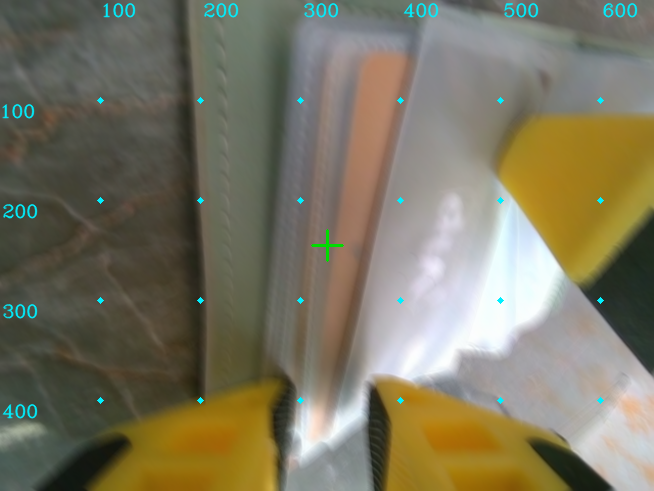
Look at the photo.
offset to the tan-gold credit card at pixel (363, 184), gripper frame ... 6 mm to the right / 50 mm up / 3 mm forward
